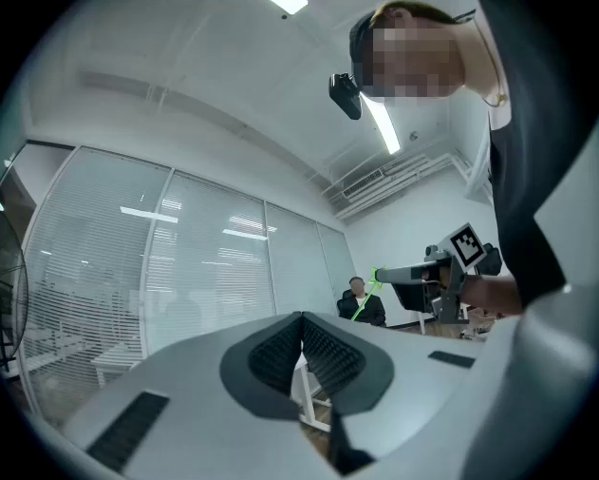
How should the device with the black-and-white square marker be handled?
Hold it by its body and keep the marker uncovered and clean.
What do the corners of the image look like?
Dark, with a rounded fisheye edge.
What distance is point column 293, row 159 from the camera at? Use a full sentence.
Point column 293, row 159 appears at a camera distance of 2.32 m.
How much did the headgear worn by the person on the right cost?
I can't tell its price from the photo.
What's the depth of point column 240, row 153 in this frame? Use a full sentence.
The range from the camera to point column 240, row 153 is 1.65 m.
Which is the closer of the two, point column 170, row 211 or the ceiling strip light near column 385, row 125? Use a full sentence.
Point column 170, row 211 and the ceiling strip light near column 385, row 125 differ in depth, and the closer of them is point column 170, row 211.
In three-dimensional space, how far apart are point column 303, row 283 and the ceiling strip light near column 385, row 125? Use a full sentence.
Point column 303, row 283 and the ceiling strip light near column 385, row 125 are 2.17 m apart.
